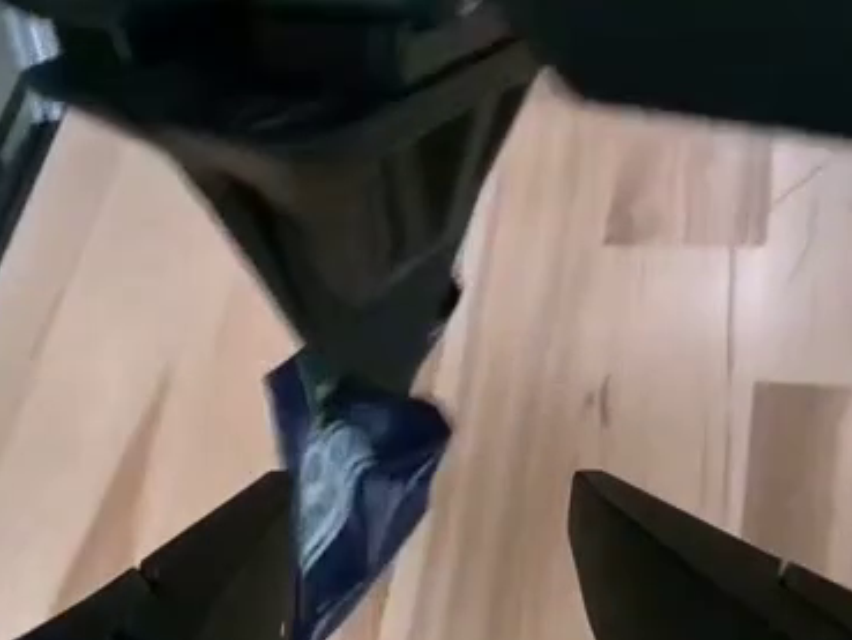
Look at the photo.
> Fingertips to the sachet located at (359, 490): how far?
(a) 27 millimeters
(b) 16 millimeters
(a) 27 millimeters
